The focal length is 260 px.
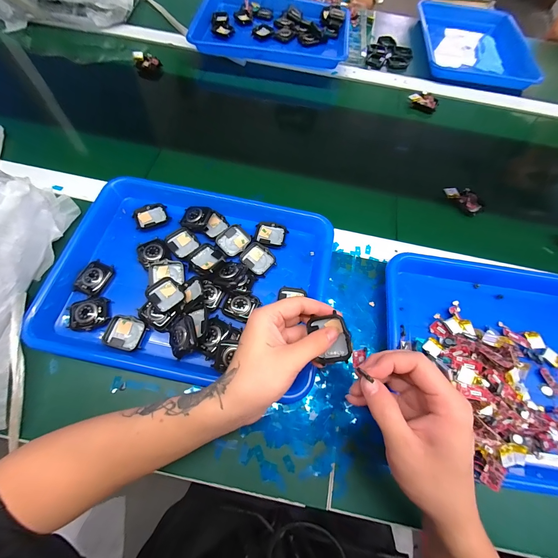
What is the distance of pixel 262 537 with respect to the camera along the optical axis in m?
0.308

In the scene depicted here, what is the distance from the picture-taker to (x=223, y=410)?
210mm

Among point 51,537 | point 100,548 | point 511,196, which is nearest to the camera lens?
point 51,537

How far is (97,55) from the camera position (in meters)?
0.626

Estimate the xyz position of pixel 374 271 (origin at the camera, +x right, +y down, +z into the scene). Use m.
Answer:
(0.137, -0.011, 0.377)

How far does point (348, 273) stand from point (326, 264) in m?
0.045

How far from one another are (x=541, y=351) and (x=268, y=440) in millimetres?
354

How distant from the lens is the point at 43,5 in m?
0.549

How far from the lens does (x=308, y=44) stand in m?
0.566

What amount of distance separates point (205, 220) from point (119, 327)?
174mm

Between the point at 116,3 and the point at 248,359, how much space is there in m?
0.775

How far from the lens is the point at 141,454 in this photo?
216mm

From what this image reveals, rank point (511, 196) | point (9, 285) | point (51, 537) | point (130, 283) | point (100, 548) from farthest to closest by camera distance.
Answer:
point (511, 196) → point (100, 548) → point (130, 283) → point (9, 285) → point (51, 537)

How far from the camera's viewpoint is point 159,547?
353 millimetres

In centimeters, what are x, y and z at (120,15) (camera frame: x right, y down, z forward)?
(-33.6, -55.8, 55.8)

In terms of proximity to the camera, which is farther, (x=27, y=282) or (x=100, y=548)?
(x=100, y=548)

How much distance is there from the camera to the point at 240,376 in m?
0.217

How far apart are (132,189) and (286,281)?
0.268m

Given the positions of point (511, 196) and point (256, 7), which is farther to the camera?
point (511, 196)

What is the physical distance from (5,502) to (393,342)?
1.216 ft

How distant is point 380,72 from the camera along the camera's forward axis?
1.848 feet

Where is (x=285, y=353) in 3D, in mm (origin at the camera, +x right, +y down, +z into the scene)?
(6, 64, 226)
